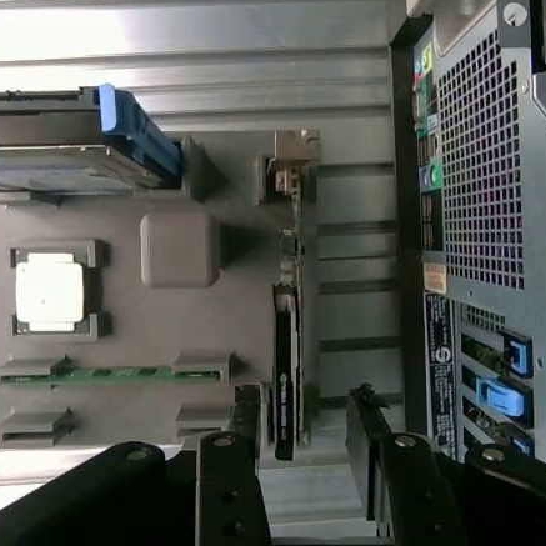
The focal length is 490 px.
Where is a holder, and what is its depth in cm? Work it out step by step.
Location: (180, 249)
Edges: (140, 250), (218, 250)
Apparent size = 218 - 140 = 78 px
Real size ~ 3.0 cm
Depth = focal length * real size / apparent size = 490 * 3.0 / 78 = 18.8 cm
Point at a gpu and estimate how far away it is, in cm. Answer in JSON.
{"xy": [284, 371], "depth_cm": 25.7}
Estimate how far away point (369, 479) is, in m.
0.108
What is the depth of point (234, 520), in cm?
7.6
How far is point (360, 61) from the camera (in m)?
0.334
